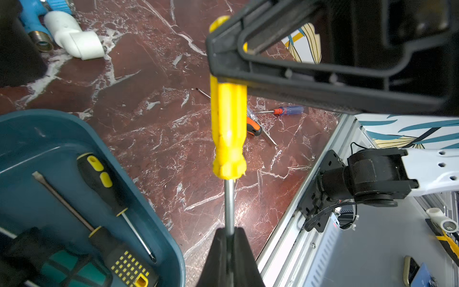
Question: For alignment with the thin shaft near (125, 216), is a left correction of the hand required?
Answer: yes

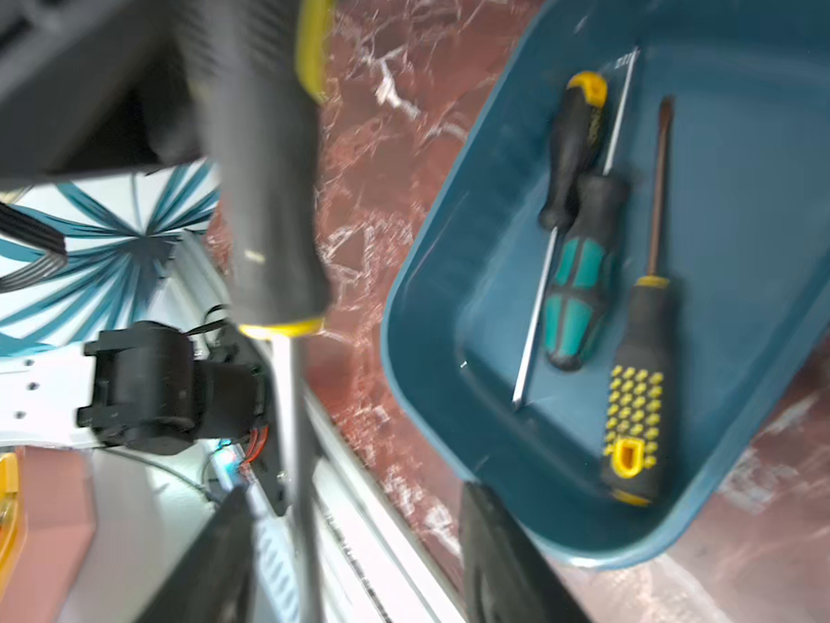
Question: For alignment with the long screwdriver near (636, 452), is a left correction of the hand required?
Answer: no

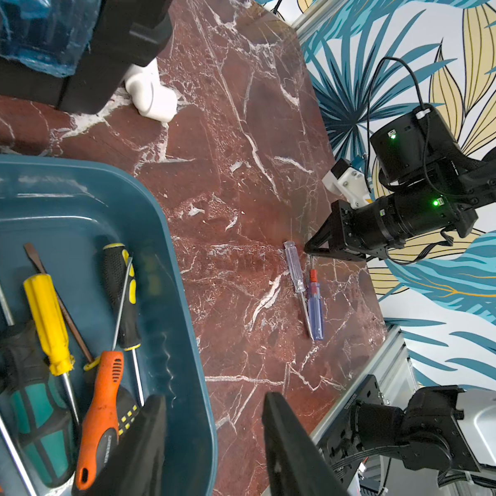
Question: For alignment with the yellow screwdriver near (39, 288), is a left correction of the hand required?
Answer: yes

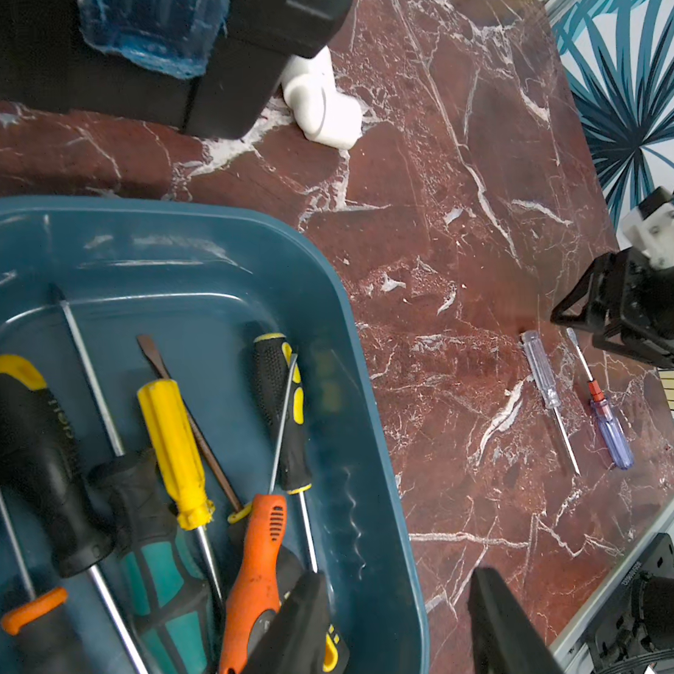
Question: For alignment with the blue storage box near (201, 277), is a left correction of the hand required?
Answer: yes

